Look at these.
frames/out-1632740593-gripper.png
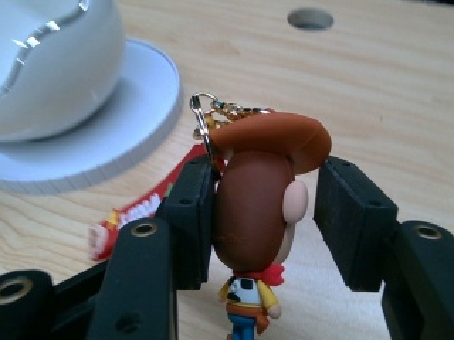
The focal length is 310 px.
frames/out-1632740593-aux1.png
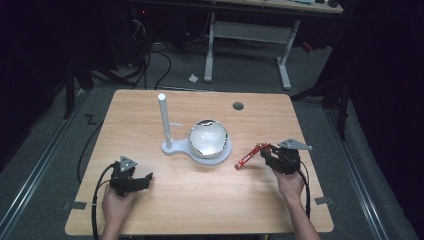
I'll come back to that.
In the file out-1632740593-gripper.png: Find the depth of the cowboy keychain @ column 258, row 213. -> The cowboy keychain @ column 258, row 213 sits about 8.3 cm away.
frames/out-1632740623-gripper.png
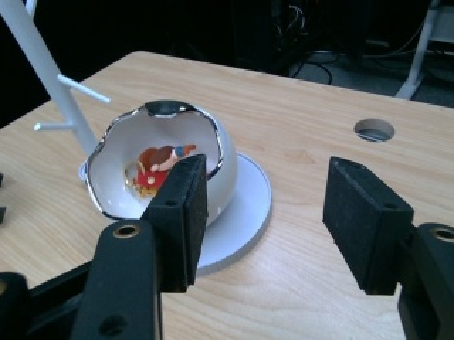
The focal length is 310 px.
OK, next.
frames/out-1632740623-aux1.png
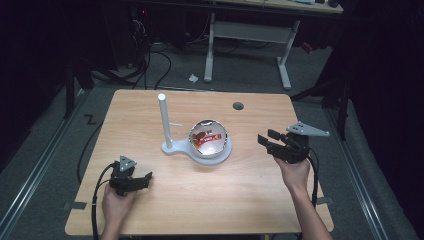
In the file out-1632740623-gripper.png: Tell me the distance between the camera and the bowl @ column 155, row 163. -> 31.8 cm from the camera.
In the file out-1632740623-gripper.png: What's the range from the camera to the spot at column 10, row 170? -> 44.9 cm or so.
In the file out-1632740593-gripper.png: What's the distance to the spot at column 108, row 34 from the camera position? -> The camera is 18.6 cm from the spot at column 108, row 34.
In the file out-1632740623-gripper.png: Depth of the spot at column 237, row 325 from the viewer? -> It's 25.0 cm away.
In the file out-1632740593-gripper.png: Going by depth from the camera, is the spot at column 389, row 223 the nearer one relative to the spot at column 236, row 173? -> yes
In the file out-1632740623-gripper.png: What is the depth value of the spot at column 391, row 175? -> The camera is 33.4 cm from the spot at column 391, row 175.
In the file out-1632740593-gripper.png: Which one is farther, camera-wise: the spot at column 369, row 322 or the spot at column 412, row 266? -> The spot at column 369, row 322 is the more distant one.
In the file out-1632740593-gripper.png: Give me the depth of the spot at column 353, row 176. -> 8.3 cm from the camera.
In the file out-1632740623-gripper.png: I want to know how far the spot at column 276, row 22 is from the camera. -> Maybe 164.0 cm.
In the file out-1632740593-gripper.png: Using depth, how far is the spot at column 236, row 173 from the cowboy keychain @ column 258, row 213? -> Straight line: 1.4 cm.
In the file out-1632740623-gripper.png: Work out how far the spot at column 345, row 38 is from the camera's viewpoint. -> About 155.4 cm.
